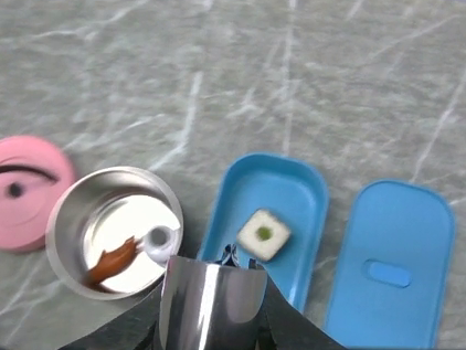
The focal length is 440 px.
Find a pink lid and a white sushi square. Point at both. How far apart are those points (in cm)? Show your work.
Pink lid: at (14, 180), depth ≈ 44.7 cm
White sushi square: at (265, 233), depth ≈ 41.3 cm
Gap in the image plane ≈ 26.2 cm
Depth gap = 44.7 - 41.3 = 3.4 cm
Distance = sqrt(gap in the image plane^2 + depth gap^2) = sqrt(26.2^2 + 3.4^2) = 26.4 cm
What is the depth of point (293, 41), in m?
0.495
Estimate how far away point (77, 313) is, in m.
0.429
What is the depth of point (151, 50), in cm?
50.0
